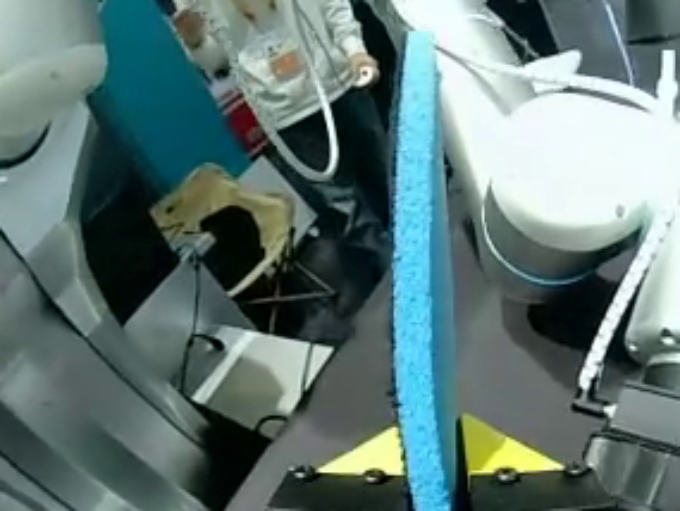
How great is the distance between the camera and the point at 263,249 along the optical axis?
2.164 m

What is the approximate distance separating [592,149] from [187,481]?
0.774 metres

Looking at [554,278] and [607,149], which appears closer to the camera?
[607,149]

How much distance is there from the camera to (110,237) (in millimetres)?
1019

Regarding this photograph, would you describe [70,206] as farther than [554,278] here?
Yes

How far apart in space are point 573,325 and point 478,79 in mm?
225

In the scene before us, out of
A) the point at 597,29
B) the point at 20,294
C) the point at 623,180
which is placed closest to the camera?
the point at 623,180

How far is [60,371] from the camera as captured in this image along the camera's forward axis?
0.629 meters

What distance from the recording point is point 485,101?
36.8cm

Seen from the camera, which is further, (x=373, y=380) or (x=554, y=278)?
(x=373, y=380)

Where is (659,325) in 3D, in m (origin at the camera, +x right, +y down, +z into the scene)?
(0.153, 0.036, 0.208)

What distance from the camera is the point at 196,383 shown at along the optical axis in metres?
1.133

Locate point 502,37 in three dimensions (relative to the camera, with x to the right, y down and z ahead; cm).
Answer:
(13.6, -19.2, 39.7)

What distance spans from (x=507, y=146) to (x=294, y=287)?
1965 millimetres

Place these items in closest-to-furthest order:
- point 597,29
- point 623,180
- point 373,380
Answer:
point 623,180 → point 373,380 → point 597,29

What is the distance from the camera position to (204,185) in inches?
89.44

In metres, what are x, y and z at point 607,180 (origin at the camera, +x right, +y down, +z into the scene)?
(0.149, -0.042, 0.253)

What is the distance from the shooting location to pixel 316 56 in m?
1.327

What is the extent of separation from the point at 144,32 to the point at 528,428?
8.014ft

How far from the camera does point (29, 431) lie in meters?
0.575

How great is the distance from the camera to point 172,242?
1.270 m

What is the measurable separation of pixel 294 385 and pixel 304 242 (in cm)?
177.3

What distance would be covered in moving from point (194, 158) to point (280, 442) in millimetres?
2150
